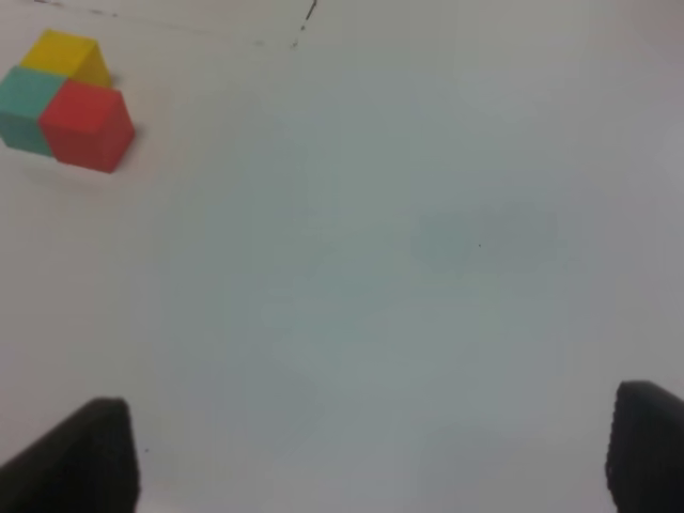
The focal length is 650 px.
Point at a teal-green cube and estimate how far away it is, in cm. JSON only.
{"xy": [27, 90], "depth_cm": 43.1}
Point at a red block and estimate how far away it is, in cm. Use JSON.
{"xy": [87, 125], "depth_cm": 42.0}
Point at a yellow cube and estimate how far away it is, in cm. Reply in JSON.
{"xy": [62, 53], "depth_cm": 45.5}
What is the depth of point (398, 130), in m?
0.495
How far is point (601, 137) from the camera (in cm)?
50.7
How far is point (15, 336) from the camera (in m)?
0.376
